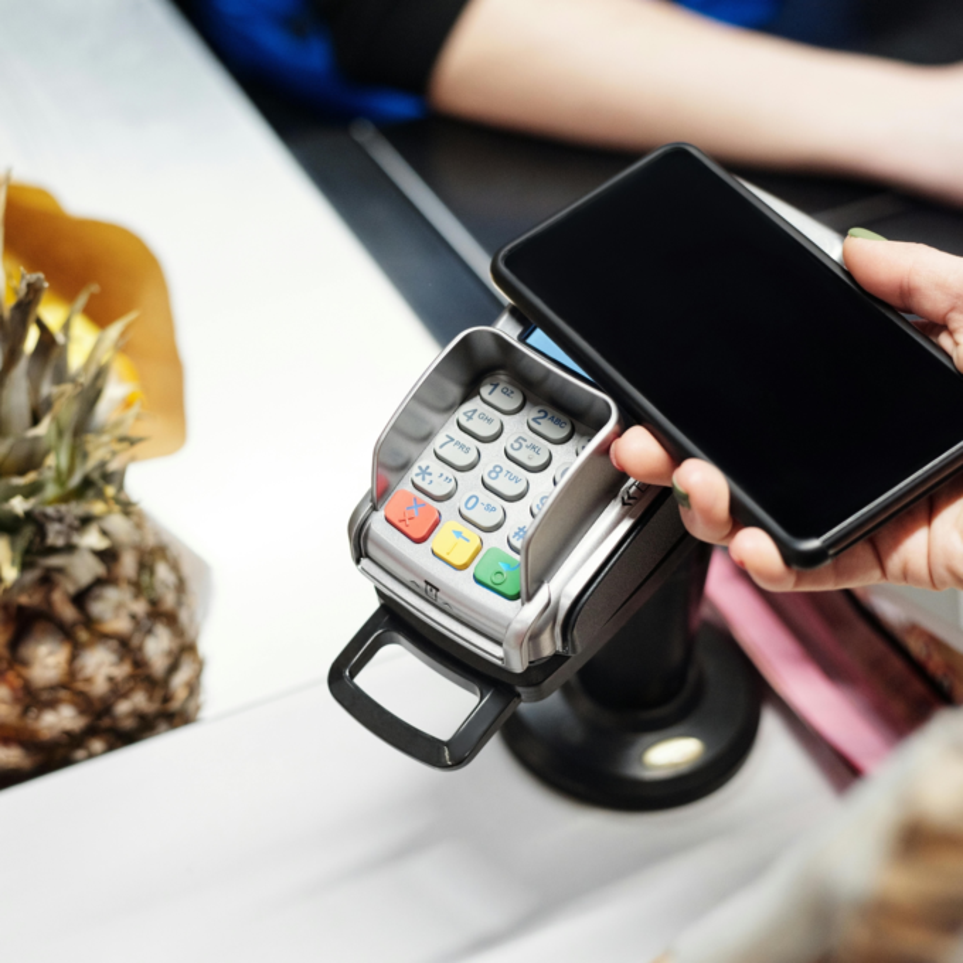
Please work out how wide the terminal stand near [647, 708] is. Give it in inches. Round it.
That'd be about 4 inches.
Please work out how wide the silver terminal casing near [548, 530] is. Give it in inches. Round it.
That'd be about 4 inches.
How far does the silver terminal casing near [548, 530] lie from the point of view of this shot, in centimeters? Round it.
53 centimeters or so.
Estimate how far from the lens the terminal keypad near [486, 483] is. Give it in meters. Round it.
Its depth is about 0.56 meters.
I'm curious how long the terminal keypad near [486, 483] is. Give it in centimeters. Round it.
It comes to about 9 centimeters.
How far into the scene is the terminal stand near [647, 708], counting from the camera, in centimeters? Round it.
Maybe 70 centimeters.
